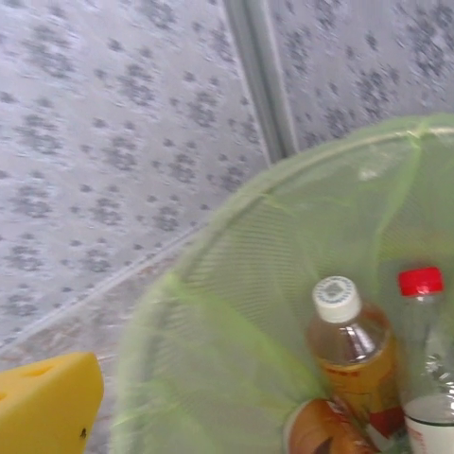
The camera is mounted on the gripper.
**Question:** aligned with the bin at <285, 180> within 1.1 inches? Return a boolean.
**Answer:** true

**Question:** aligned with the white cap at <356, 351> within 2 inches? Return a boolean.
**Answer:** false

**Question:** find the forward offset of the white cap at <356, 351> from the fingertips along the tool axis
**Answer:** Along the gripper's pointing direction, the white cap at <356, 351> lies ahead of the fingertips by 131 millimeters.

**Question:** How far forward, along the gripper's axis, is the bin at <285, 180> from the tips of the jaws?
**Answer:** The forward distance from the fingertips along the approach axis to the bin at <285, 180> is 118 millimeters.

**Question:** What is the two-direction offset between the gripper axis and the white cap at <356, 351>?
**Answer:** Aligning the claw with the white cap at <356, 351> in the gripper frame takes 56 millimeters right and 120 millimeters down.

